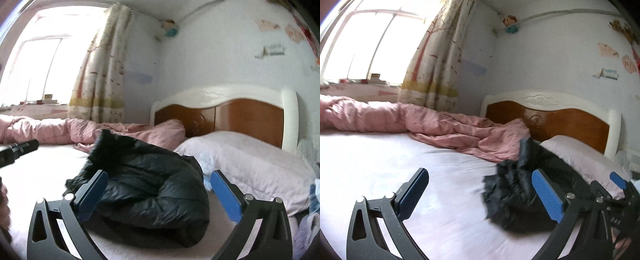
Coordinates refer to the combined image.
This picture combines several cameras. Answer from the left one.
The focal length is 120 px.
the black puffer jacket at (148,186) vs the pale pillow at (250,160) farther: pale pillow
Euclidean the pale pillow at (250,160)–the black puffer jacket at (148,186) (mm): 295
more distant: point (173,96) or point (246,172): point (173,96)
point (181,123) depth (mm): 863
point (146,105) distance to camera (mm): 1498
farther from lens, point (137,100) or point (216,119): point (137,100)
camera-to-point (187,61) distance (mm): 1079
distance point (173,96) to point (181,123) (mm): 461
